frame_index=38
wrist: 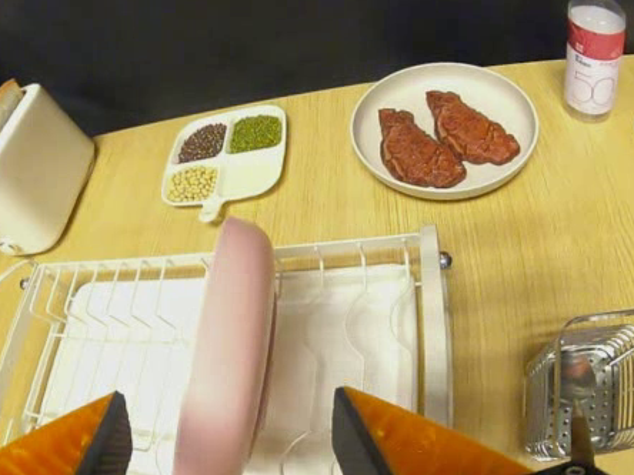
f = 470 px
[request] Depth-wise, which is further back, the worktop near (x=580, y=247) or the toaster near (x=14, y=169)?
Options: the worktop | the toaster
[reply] the toaster
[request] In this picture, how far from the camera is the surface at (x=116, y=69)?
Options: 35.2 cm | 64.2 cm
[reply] 64.2 cm
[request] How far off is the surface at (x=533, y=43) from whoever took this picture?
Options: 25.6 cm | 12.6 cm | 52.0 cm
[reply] 52.0 cm
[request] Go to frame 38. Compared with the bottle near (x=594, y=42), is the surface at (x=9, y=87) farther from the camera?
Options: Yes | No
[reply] Yes
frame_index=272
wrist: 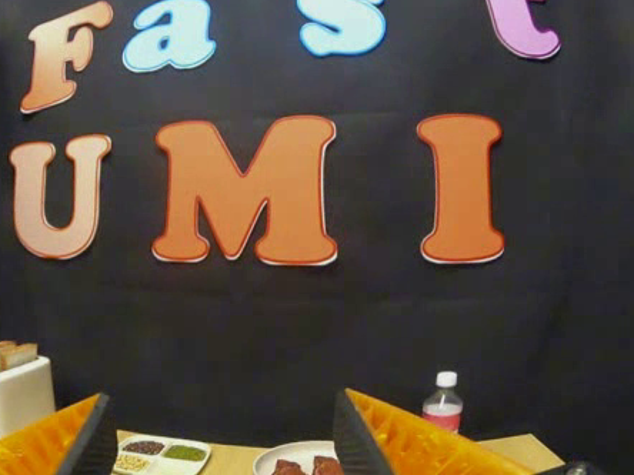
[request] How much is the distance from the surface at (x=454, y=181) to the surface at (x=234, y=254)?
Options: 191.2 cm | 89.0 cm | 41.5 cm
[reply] 41.5 cm
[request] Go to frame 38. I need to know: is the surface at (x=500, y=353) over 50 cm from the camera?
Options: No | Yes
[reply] No
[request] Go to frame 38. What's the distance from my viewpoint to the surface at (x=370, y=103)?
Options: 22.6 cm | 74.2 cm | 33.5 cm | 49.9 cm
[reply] 49.9 cm
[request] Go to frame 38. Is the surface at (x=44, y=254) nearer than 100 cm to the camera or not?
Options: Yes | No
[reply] Yes
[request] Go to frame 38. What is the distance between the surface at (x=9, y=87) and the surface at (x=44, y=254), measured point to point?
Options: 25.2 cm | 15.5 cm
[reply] 25.2 cm
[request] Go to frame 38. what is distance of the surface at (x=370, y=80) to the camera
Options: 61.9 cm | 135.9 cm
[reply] 61.9 cm
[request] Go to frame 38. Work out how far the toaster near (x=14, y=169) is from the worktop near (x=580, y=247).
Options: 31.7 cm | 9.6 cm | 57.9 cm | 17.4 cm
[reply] 57.9 cm
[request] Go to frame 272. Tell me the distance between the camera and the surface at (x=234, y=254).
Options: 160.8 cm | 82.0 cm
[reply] 82.0 cm
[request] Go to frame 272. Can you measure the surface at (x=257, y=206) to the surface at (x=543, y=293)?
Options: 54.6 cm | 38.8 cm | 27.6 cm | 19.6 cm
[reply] 54.6 cm
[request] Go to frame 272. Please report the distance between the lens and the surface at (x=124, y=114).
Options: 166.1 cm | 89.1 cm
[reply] 89.1 cm
